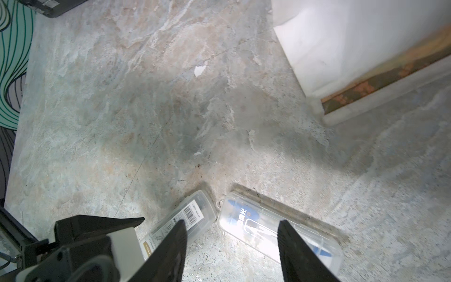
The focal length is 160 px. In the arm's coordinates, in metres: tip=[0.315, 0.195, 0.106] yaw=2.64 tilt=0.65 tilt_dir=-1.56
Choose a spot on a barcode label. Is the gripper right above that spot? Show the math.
Barcode label: pixel (190, 213)
Going straight down, the gripper lands at: (259, 193)
Gap right in the picture: about -0.082 m
Gap up in the picture: about -0.027 m
Picture right, in the arm's axes = (cos(yaw), sin(yaw)) = (cos(2.64), sin(2.64)) = (-0.877, 0.481)
Picture up, in the arm's axes = (-sin(yaw), cos(yaw)) = (-0.481, -0.877)
Move = gap right * picture right + gap up * picture up = -0.082 * (-0.877, 0.481) + (-0.027) * (-0.481, -0.877) = (0.085, -0.016) m
Target = tip + move = (0.315, 0.195) + (0.085, -0.016) = (0.400, 0.179) m
Length of the move = sqrt(0.085^2 + (-0.016)^2) = 0.086 m
Lined up (within 0.02 m)? 0.086 >= 0.02, so no
